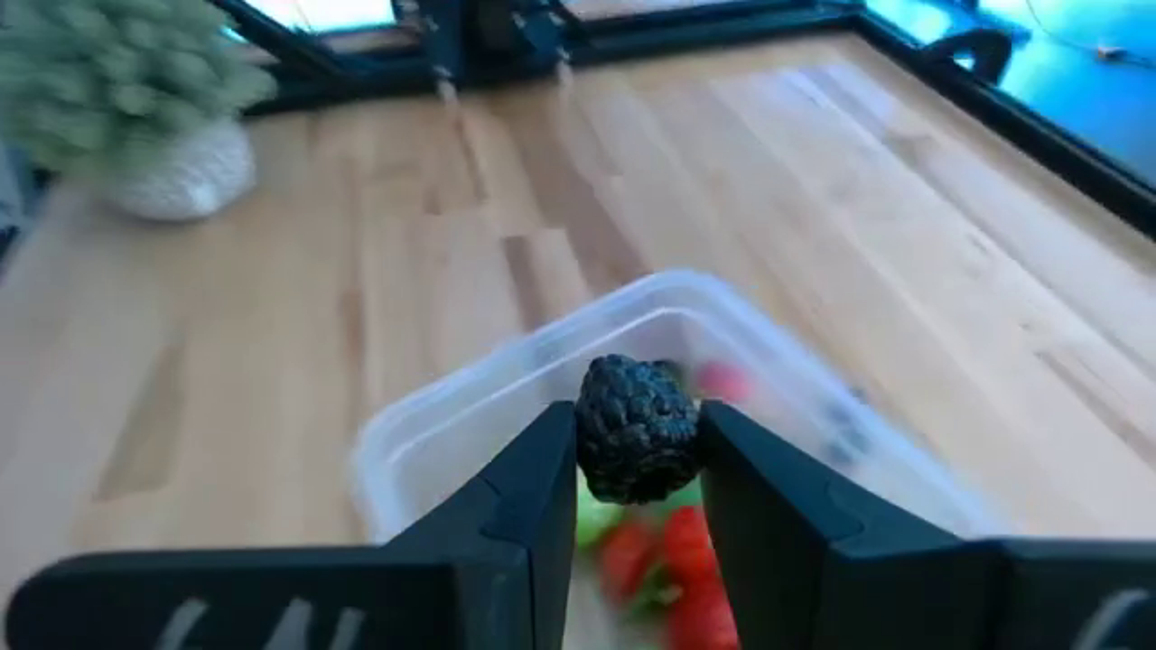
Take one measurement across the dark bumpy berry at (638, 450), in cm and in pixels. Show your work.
True size ≈ 2.4 cm
Opposite edges: (638, 362), (638, 502)
Size in pixels = 502 - 362 = 140 px
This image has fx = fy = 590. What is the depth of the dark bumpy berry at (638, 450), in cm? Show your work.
Distance from the camera = focal length · true size / size in pixels = 590 · 2.4 / 140 = 10.1 cm
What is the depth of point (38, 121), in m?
0.33
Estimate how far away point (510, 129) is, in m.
0.47
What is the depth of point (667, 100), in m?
0.50
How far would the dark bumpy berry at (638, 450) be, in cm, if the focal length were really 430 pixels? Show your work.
Distance from the camera = focal length · true size / size in pixels = 430 · 2.4 / 140 = 7.4 cm
